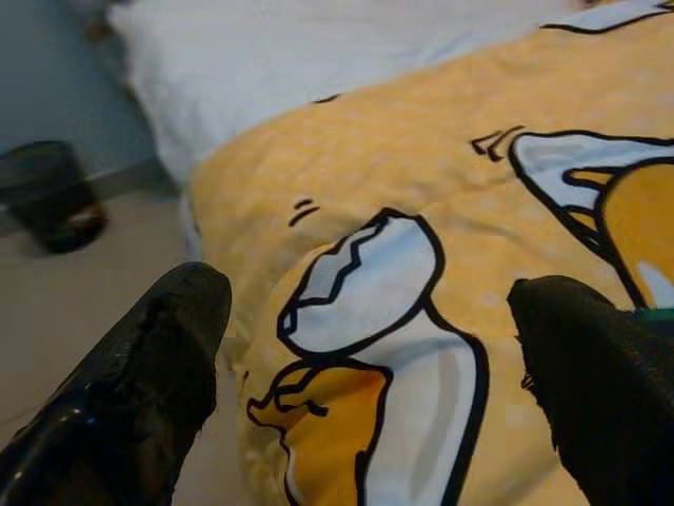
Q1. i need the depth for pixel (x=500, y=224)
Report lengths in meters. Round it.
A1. 0.26 meters

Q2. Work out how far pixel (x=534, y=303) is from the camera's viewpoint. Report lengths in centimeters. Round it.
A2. 9 centimeters

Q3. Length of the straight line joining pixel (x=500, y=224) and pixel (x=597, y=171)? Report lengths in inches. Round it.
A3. 3 inches

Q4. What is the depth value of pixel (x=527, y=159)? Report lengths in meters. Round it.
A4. 0.29 meters

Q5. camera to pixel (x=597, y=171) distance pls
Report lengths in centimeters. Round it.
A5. 27 centimeters

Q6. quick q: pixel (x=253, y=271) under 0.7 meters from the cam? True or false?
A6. true

